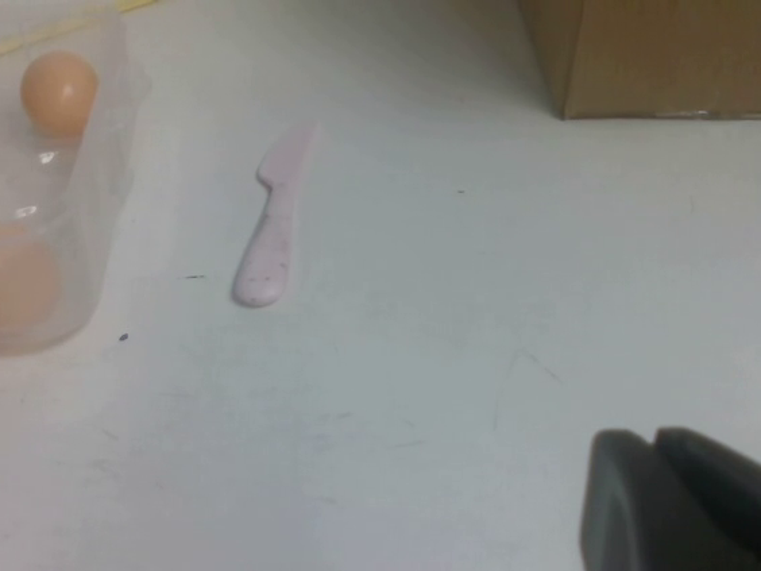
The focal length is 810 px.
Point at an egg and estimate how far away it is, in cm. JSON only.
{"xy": [61, 81], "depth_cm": 41.4}
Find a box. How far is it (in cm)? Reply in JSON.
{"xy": [618, 57], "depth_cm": 42.5}
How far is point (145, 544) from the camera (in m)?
0.26
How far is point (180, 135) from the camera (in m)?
0.45
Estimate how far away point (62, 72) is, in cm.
41.7
